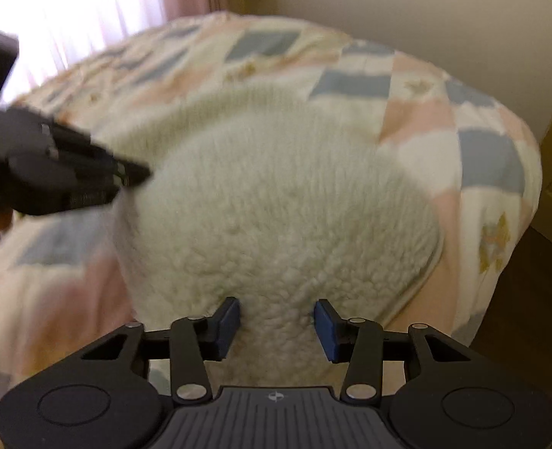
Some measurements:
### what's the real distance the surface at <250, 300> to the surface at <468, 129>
Roughly 38.2 cm in a straight line.

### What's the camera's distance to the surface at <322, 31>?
That's 63.2 cm.

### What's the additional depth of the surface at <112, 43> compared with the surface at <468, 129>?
Looks like 98.8 cm.

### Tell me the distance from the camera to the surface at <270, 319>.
14.7 cm.

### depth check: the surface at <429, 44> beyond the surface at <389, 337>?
yep

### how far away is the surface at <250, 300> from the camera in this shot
The surface at <250, 300> sits about 15.1 cm away.

